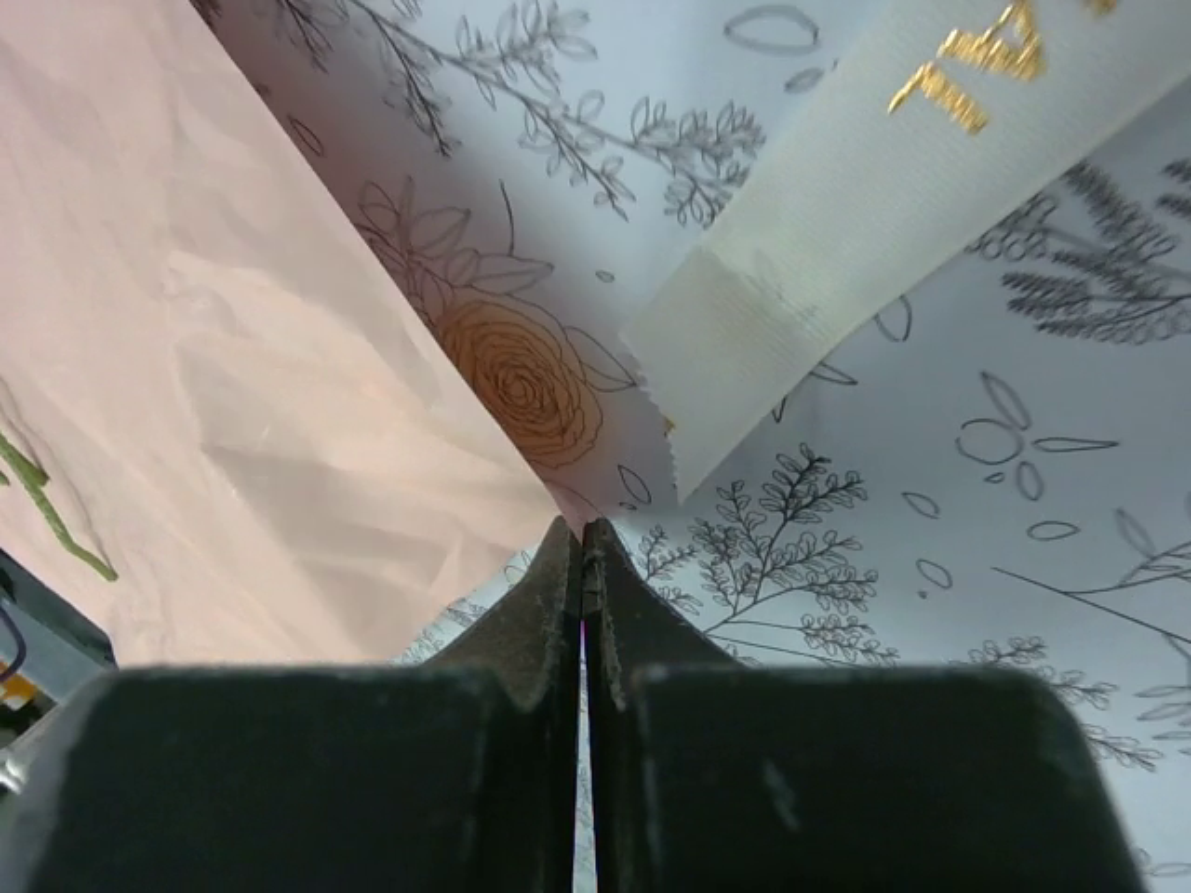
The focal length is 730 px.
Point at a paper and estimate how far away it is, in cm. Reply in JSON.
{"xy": [263, 447], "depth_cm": 19.5}
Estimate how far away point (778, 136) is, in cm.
9.2
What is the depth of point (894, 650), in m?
0.139
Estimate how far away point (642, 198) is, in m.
0.107
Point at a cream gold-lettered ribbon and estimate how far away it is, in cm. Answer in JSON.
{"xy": [961, 103], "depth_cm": 8.1}
